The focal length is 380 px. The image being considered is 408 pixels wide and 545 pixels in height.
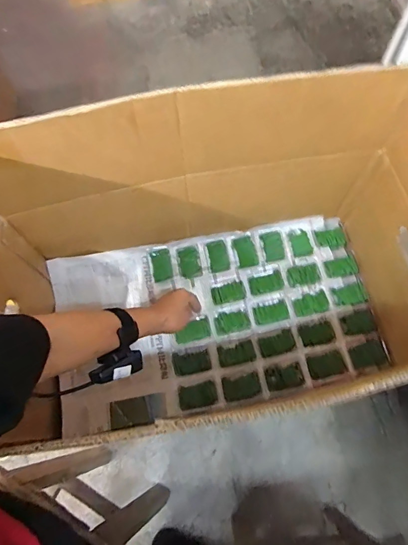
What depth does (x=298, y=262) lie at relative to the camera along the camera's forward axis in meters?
0.751

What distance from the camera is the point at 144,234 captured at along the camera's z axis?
71.2 centimetres

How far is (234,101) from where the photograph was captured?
46.4 centimetres

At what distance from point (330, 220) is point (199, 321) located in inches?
13.42

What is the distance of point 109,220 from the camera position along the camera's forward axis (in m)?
0.645

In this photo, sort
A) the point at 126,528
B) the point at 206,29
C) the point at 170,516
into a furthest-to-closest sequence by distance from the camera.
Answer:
the point at 206,29, the point at 170,516, the point at 126,528

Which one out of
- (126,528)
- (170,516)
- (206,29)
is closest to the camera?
(126,528)

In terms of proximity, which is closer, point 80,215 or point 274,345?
point 80,215

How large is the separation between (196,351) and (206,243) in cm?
21.4

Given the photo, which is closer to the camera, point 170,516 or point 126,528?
point 126,528

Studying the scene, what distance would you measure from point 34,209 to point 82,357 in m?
0.255

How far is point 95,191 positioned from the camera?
1.864 ft

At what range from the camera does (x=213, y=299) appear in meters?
0.733

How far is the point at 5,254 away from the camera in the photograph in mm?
576

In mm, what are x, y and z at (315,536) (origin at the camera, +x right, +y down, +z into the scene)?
(231, 540, 802)

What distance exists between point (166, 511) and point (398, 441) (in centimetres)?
58.6

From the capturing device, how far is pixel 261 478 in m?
0.974

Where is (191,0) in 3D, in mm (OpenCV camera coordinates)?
(-48, -1096, 1487)

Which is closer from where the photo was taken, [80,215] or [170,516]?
[80,215]

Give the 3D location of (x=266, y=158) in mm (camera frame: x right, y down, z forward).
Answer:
(96, -175, 572)

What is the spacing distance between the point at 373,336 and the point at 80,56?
1567mm

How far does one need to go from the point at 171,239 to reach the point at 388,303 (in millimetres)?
425

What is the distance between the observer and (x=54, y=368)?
1.350 ft
